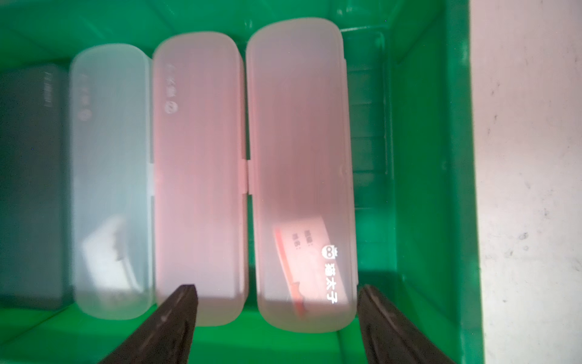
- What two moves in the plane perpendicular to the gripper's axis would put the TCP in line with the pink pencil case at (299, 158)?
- Right 0.010 m, up 0.037 m.
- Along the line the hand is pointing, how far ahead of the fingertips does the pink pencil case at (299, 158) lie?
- 0.076 m.
